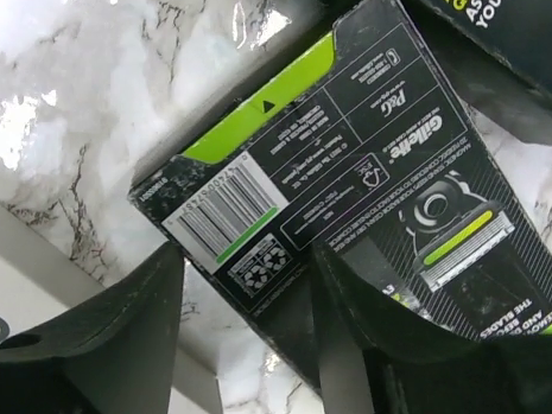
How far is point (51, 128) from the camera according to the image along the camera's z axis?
0.171m

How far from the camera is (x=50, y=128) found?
0.559 ft

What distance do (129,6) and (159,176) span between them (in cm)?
7.6

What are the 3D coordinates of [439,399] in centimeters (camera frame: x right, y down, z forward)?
(1.7, 1.9, 4.8)

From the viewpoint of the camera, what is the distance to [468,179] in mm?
153

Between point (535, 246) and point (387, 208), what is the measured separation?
5.8 cm

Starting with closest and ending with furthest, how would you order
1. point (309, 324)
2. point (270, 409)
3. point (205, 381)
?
point (309, 324) → point (205, 381) → point (270, 409)

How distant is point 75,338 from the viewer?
7.5 cm

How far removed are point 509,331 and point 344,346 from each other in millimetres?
114

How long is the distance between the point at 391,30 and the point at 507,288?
0.099m

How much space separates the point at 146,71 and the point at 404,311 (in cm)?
13.1

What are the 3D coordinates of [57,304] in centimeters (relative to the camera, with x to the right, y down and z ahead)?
(-7.4, 3.3, 15.6)

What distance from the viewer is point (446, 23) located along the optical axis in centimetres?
13.7

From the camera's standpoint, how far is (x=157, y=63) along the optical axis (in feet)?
0.565

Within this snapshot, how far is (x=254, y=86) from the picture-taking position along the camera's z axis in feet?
0.438

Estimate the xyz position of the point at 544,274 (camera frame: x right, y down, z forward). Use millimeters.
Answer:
(95, 24, 167)

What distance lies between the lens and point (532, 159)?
21.8 cm

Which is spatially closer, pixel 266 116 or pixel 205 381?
pixel 266 116

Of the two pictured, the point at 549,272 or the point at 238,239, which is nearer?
the point at 238,239

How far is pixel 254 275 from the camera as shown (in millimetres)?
146

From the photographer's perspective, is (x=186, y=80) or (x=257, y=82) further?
(x=186, y=80)

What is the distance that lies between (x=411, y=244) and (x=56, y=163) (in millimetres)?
133

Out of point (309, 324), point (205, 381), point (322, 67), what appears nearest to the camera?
point (322, 67)
